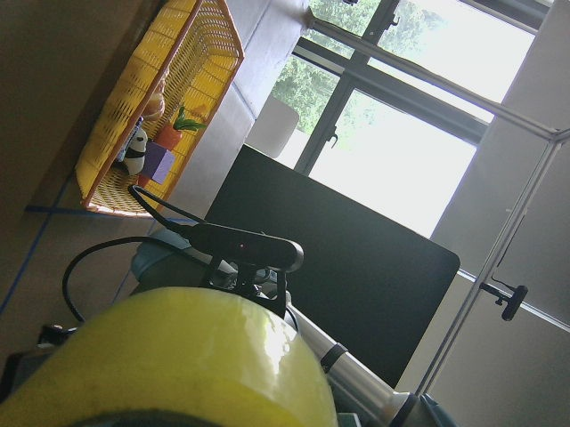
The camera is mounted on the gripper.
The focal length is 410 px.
Checking: how far is the spot at (95,20) from my camera right now? Round it. Reply in plain English. The spot at (95,20) has a depth from the camera of 54 cm.
Checking: how far is the spot at (199,91) from my camera right now? Round it. Reply in plain English. The spot at (199,91) has a depth from the camera of 87 cm.
Checking: how far is the spot at (31,60) from my camera right now? Round it. Reply in plain English. The spot at (31,60) has a depth from the camera of 48 cm.
Checking: how far is the spot at (168,412) from my camera right now? Round it. Reply in plain English. The spot at (168,412) has a depth from the camera of 13 cm.
